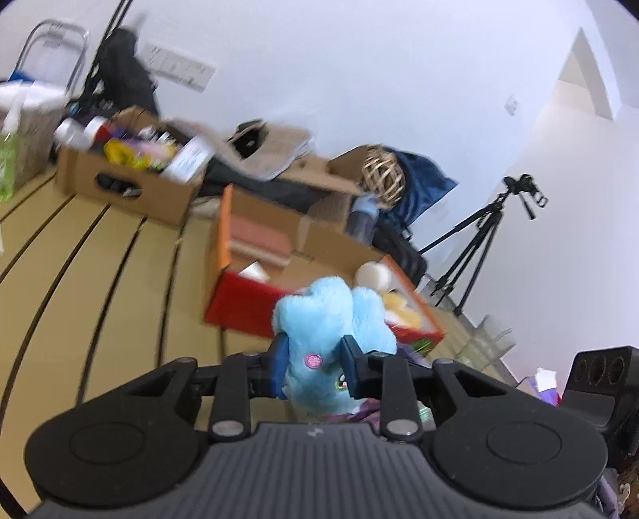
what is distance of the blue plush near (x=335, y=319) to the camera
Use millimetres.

~152 mm

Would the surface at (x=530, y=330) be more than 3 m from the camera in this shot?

no

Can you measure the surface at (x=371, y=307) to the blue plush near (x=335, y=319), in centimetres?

~3.1 cm

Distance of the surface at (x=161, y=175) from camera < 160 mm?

no

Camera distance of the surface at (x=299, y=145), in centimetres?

~67.5 cm

